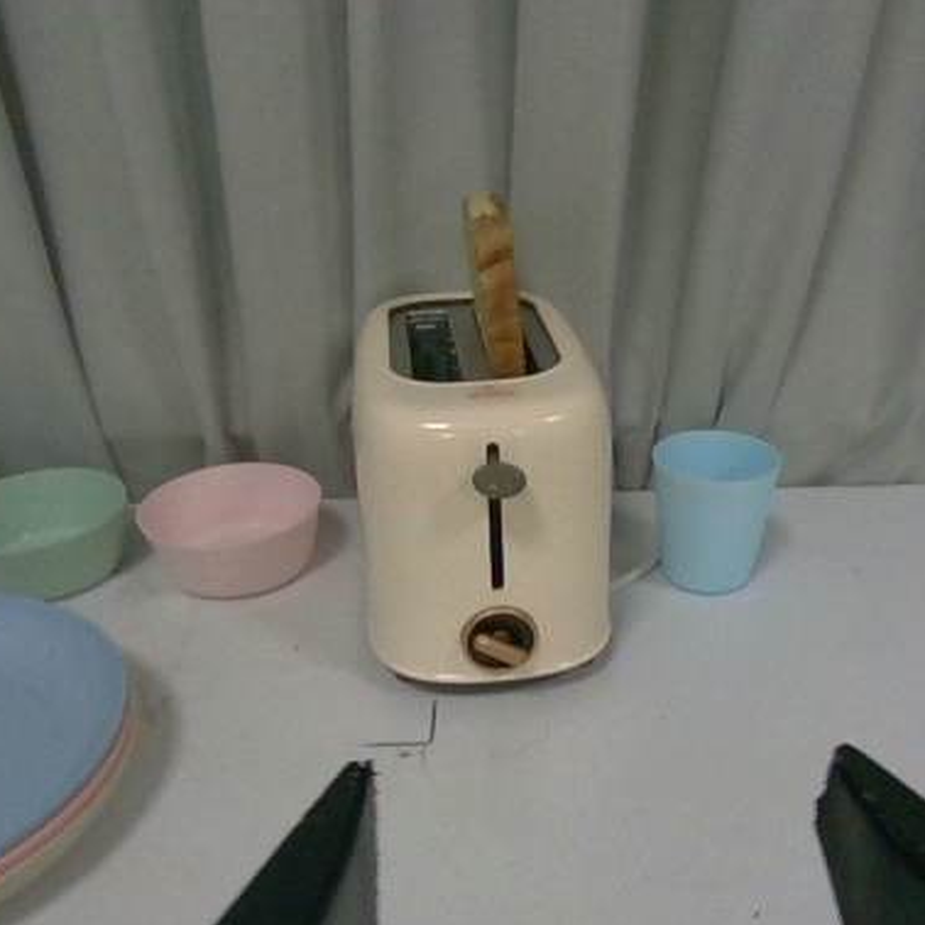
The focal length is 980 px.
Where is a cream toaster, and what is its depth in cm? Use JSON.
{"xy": [483, 468], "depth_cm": 43.7}
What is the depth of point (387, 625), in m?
0.505
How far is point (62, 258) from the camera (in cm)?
62.8
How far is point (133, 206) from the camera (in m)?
0.602
